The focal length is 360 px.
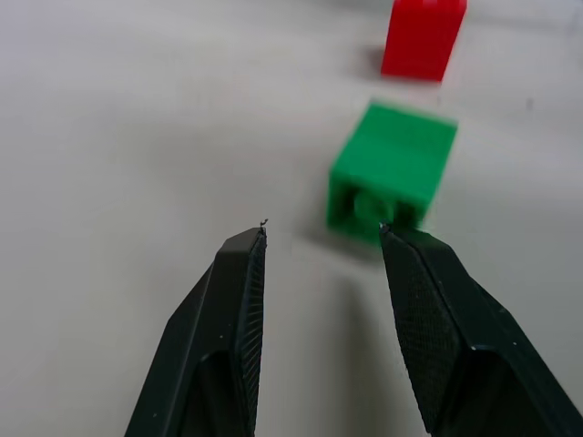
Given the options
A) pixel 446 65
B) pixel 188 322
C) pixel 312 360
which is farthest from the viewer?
pixel 446 65

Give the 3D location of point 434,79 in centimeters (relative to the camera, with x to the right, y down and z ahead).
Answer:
(7.0, -7.0, 17.6)

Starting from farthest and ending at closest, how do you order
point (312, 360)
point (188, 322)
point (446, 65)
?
point (446, 65), point (312, 360), point (188, 322)

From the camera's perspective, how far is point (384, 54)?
0.559 feet

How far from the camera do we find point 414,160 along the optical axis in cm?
10.7

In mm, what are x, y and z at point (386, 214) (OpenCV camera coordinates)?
(29, -2, 110)

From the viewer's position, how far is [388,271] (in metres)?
0.103

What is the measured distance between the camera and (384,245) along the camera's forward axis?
0.351 feet

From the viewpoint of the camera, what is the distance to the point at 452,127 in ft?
0.387

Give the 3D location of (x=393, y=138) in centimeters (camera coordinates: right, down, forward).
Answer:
(3.2, -2.6, 11.3)

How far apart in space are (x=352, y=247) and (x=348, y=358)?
38 mm

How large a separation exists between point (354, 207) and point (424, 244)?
1.38 inches

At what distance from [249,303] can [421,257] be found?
0.036 m

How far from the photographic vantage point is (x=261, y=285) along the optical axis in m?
0.093

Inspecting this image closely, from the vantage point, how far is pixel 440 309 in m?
0.062

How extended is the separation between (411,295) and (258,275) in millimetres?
35

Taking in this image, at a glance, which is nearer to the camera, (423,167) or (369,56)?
(423,167)

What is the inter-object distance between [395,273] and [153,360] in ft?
0.205

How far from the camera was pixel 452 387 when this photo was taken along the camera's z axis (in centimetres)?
6.0

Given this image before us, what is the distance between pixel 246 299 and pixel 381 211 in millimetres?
60

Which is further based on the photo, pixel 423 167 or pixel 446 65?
pixel 446 65

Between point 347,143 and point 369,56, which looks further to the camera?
point 369,56

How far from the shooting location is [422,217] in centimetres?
10.1
